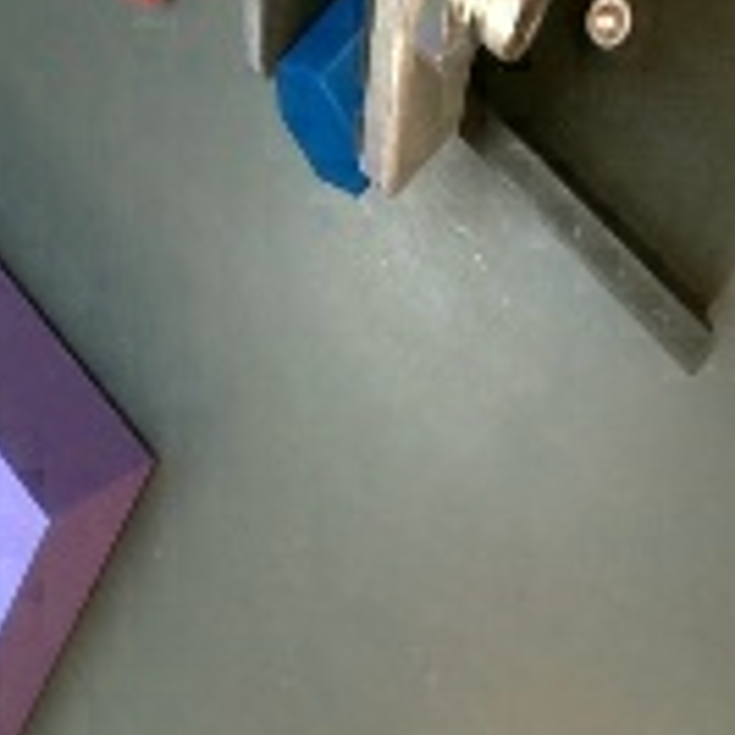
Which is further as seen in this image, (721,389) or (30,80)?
(30,80)

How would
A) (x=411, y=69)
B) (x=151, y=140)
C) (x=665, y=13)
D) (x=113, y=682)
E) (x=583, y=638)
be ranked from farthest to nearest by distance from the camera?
(x=113, y=682) → (x=151, y=140) → (x=583, y=638) → (x=665, y=13) → (x=411, y=69)

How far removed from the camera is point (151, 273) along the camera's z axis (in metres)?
0.26

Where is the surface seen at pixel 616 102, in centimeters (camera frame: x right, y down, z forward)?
(5.8, -4.7, 20.5)

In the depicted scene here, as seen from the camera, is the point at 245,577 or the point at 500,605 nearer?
the point at 500,605

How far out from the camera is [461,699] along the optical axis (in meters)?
0.24

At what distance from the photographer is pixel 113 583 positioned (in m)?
0.28

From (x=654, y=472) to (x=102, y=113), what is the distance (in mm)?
174

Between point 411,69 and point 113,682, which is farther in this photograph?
point 113,682

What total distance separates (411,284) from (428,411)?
0.03 meters

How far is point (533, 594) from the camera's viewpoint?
0.765ft

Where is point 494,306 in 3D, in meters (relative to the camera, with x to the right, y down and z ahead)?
(0.032, -0.012, 0.227)

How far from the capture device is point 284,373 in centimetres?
24.8

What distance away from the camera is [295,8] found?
0.503ft

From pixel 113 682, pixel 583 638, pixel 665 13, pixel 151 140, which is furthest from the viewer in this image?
pixel 113 682

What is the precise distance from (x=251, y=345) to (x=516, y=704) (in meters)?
0.10

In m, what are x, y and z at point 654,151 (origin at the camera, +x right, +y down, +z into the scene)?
(0.066, -0.038, 0.204)

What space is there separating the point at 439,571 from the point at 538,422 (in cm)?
4.1

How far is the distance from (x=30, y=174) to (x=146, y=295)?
0.05 meters

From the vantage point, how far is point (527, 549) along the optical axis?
0.23 m

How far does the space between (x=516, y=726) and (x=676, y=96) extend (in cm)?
12.7

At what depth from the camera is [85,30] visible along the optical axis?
255 mm

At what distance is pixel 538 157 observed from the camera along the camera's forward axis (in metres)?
0.17
